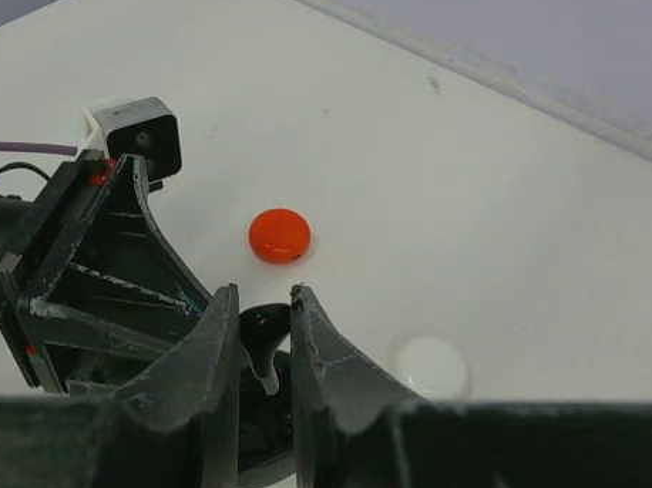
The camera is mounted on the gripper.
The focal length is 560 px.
Would pixel (461, 350) be farther from the viewpoint than pixel (19, 40)? True or false?
false
Pixel (619, 198) is how far from the camera? (Unit: m) Digits only.
0.510
pixel (498, 448) further than 0.05 m from cam
True or false?
false
Pixel (76, 319) vs pixel (481, 44): is the first one nearer the camera? True or false?
true
In this picture, how far from the camera is pixel (631, 27)? (Unit: m) Digits only.
0.489
Estimate the real-world distance between pixel (498, 448) and pixel (19, 40). (Unit: m) Digits only.
0.721
